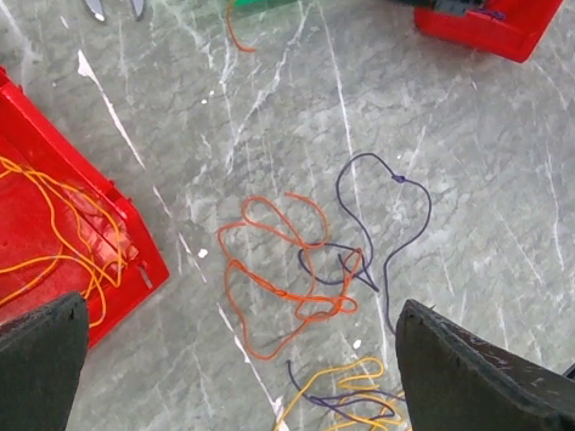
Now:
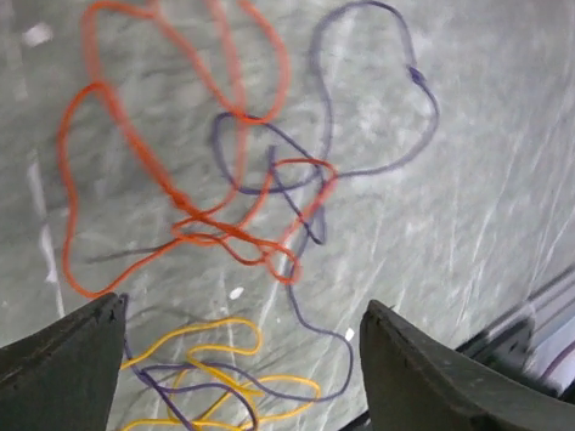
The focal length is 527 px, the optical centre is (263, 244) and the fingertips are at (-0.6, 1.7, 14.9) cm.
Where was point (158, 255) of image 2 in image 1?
[297, 334]
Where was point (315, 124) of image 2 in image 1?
[360, 231]
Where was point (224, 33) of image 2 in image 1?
[283, 212]
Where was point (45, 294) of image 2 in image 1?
[247, 369]
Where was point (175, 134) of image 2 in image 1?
[281, 269]
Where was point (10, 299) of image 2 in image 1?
[231, 376]
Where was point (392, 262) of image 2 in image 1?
[474, 293]
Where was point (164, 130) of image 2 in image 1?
[274, 269]
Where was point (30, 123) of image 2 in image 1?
[212, 290]
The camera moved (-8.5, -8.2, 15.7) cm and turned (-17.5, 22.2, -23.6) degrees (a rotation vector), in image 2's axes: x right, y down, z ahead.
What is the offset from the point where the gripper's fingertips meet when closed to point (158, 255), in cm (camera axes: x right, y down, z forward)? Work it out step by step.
In image 1: (297, 334)
Lens distortion: small
Without the rotation = (297, 334) rotated by (17.5, -22.2, 23.6) degrees = (84, 137)
Shift in y = 137 − 255 = -118 px
Pixels from centre = 137 − 244 = -107 px
Depth = (focal length × move down − pixels from centre × move ahead) / shift = (527 × (-8.2) − (-107) × 15.7) / (-118) = (-4321.4 − (-1679.9)) / (-118) = -2641.5 / (-118) = 22.4 cm
Right of the camera = (x − centre x) × depth / focal length = (158 − 263) × 22.4 / 527 = -4.5 cm
Down from the camera = (y − centre y) × depth / focal length = (255 − 244) × 22.4 / 527 = 0.5 cm
Offset = (right, down, depth) − fingertips = (-4.5, 0.5, 22.4) − (-0.6, 1.7, 14.9) = (-3.9, -1.2, 7.5) cm
Would the fingertips close on that exact spot? no
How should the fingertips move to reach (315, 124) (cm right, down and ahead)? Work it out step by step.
In image 1: (360, 231)
Lens distortion: small
Without the rotation = (360, 231) rotated by (17.5, -22.2, 23.6) degrees = (189, 66)
Shift in x = 189 − 315 = -126 px
Pixels from centre = 189 − 263 = -74 px
Depth = (focal length × move right − pixels from centre × move ahead) / shift = (527 × (-8.5) − (-74) × 15.7) / (-126) = (-4479.5 − (-1161.8)) / (-126) = -3317.7 / (-126) = 26.3 cm
Right of the camera = (x − centre x) × depth / focal length = (315 − 263) × 26.3 / 527 = 2.6 cm
Down from the camera = (y − centre y) × depth / focal length = (124 − 244) × 26.3 / 527 = -6.0 cm
Offset = (right, down, depth) − fingertips = (2.6, -6.0, 26.3) − (-0.6, 1.7, 14.9) = (3.2, -7.7, 11.4) cm
Would the fingertips close on that exact spot? no
